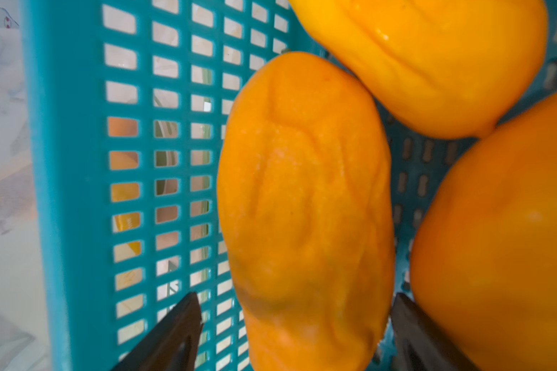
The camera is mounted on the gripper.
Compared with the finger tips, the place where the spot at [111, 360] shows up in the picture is lower.
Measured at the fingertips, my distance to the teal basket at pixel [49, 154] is 9 centimeters.
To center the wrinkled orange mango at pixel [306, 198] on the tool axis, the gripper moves 0 centimeters to the right and 5 centimeters up.
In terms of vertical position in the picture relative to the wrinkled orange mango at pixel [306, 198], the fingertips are further down.
